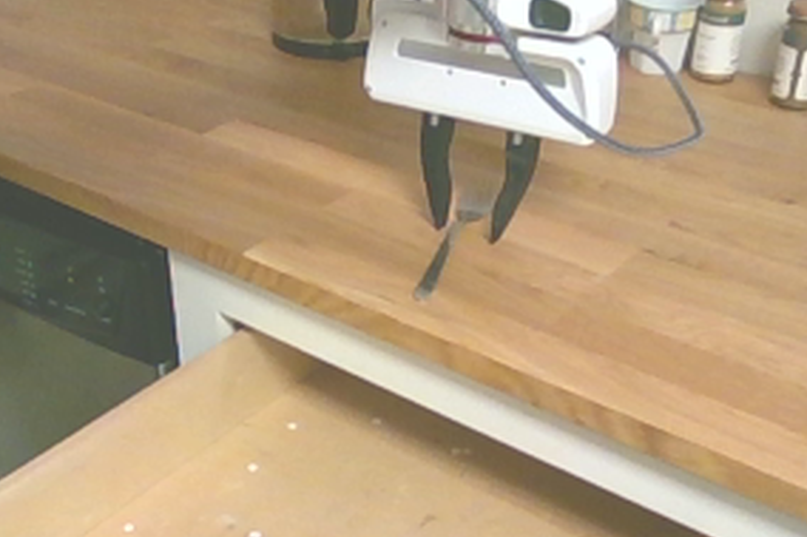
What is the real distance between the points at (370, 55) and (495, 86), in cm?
11.0
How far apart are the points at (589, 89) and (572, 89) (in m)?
0.015
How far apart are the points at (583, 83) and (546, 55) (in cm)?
3.4
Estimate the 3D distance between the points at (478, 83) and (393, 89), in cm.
7.5
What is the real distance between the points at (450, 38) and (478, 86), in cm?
4.2
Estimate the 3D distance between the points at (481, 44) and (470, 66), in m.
0.029
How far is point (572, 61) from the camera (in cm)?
77.8
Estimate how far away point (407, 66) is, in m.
0.860
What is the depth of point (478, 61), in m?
0.826
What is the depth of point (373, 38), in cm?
86.8
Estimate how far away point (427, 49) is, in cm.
84.7
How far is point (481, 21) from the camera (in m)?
0.785
